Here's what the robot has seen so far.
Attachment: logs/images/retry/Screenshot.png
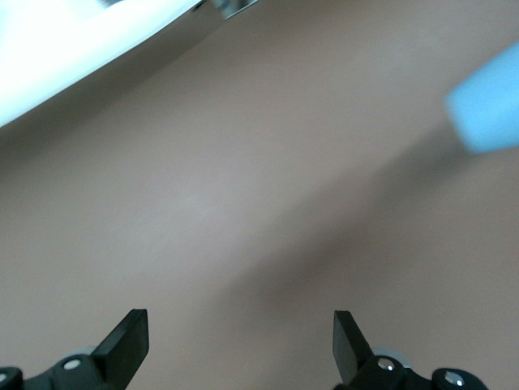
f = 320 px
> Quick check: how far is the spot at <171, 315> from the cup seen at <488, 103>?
18.7 in
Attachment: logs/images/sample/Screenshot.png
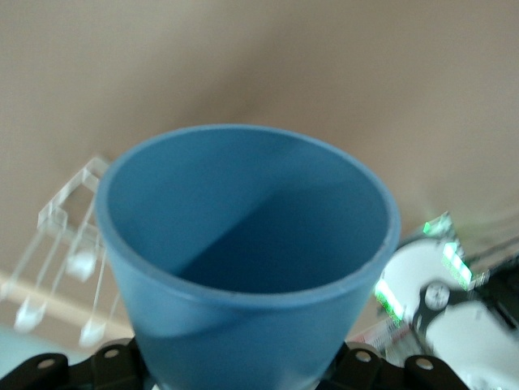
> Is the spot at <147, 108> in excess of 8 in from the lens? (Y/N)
Y
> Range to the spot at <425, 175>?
21.0 in
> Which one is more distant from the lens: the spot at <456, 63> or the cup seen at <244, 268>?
the spot at <456, 63>
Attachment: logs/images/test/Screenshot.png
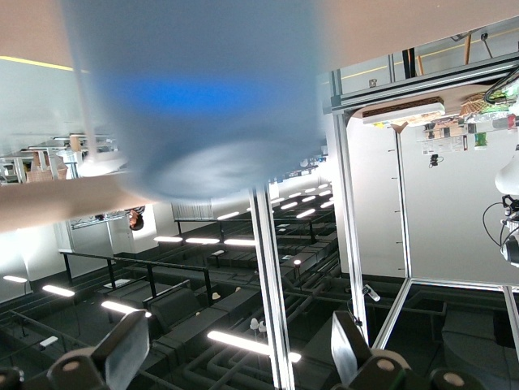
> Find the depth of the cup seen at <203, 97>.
5.2 in
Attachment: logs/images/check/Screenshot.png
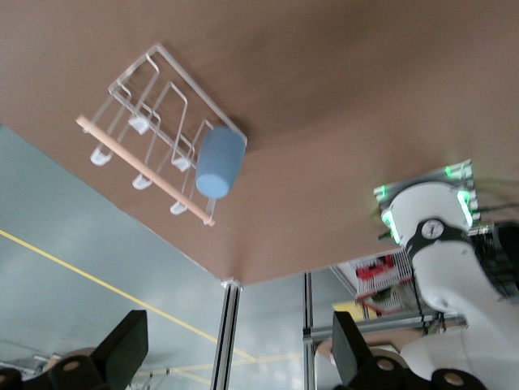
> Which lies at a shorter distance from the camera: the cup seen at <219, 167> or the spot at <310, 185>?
the cup seen at <219, 167>
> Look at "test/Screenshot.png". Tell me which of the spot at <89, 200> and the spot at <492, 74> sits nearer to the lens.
the spot at <89, 200>
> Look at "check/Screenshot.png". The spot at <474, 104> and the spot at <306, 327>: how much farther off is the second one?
37.4 in
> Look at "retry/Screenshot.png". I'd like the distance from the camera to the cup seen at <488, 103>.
11.9 in
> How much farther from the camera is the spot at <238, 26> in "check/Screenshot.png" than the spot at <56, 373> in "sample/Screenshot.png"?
14.1 in
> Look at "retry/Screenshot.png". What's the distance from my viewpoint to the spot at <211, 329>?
18.6 in
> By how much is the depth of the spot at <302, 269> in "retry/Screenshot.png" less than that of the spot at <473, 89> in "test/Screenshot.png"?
23.9 in
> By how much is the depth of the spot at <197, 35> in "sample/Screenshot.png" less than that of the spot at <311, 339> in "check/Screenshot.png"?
42.7 in
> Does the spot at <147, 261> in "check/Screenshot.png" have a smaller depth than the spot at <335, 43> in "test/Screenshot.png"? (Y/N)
N
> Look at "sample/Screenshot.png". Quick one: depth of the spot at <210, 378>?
3.3 in
